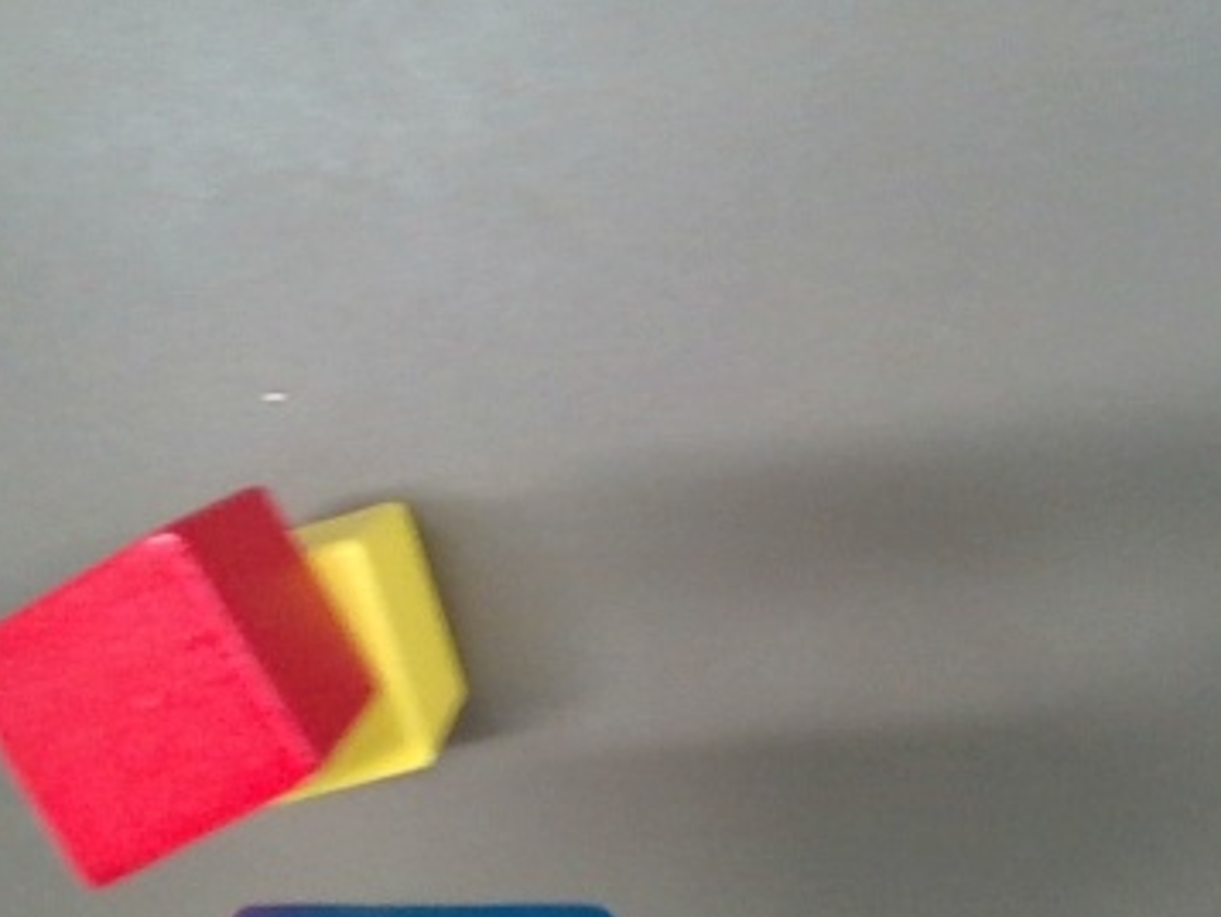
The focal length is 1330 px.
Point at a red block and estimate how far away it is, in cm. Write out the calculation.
Position in the image: (176, 686)
Edges: (19, 776), (325, 601)
Apparent span = √((325 - 19)² + (776 - 601)²) = 353 px
Actual span ≈ 6.1 cm
Depth = focal length × actual span / apparent span = 1330 × 6.1 / 353 = 23.0 cm
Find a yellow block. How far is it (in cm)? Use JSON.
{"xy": [367, 556], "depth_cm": 25.9}
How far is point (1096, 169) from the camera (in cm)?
27.2
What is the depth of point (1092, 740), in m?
0.29
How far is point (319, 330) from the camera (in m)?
0.30
